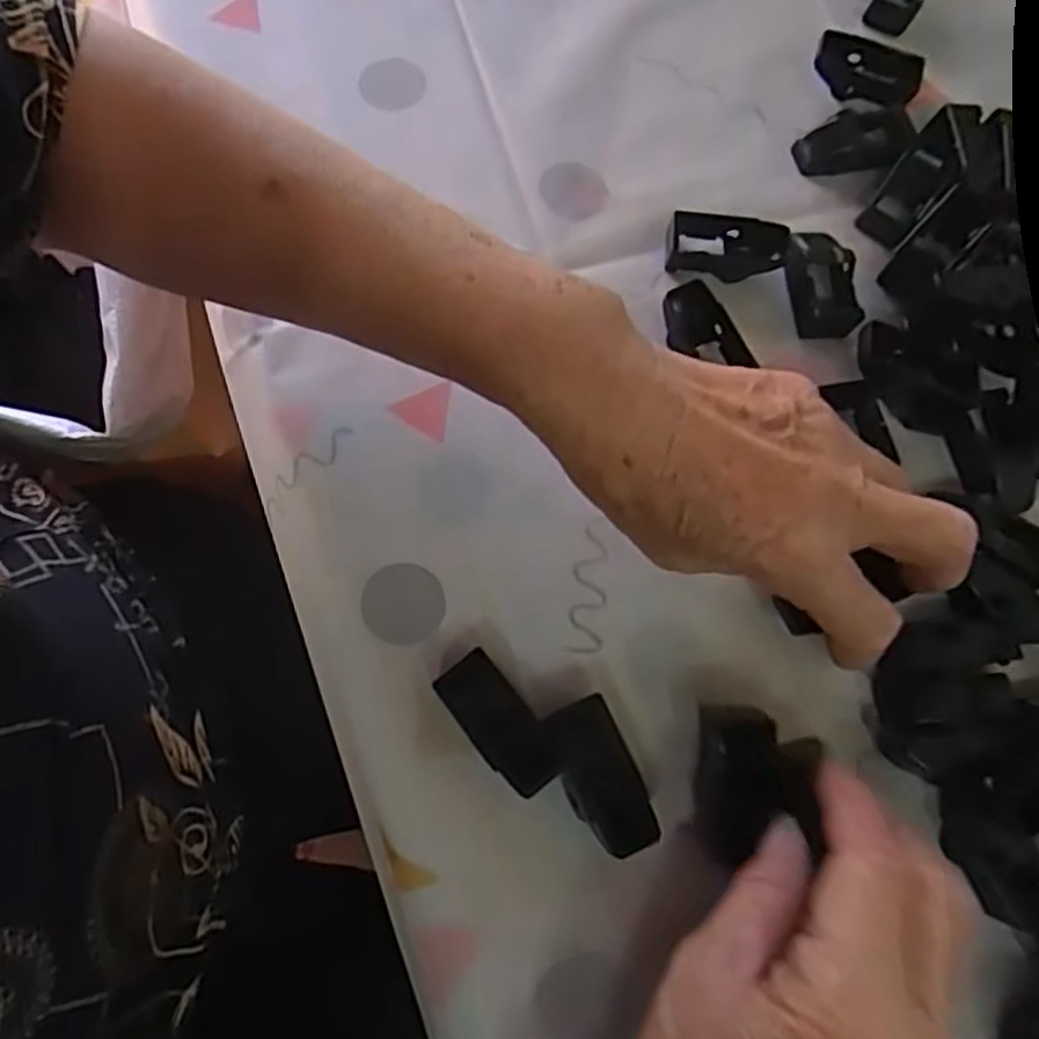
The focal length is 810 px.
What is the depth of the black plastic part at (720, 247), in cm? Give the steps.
Opposite edges: (667, 241), (787, 254)
Physical span ≈ 5.3 cm
Span in the image = √((787 − 667)² + (254 − 241)²) = 121 px
Distance from the camera = focal length × physical span ÷ span in the image = 810 × 5.3 ÷ 121 = 35.5 cm
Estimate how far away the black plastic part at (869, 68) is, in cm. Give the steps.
Opposite edges: (815, 58), (919, 90)
Physical span ≈ 5.2 cm
Span in the image = √((919 − 815)² + (90 − 58)²) = 109 px
Distance from the camera = focal length × physical span ÷ span in the image = 810 × 5.2 ÷ 109 = 38.6 cm
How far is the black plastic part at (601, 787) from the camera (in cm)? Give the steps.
Opposite edges: (565, 706), (637, 853)
Physical span ≈ 5.7 cm
Span in the image = √((637 − 565)² + (853 − 706)²) = 164 px
Distance from the camera = focal length × physical span ÷ span in the image = 810 × 5.7 ÷ 164 = 28.2 cm
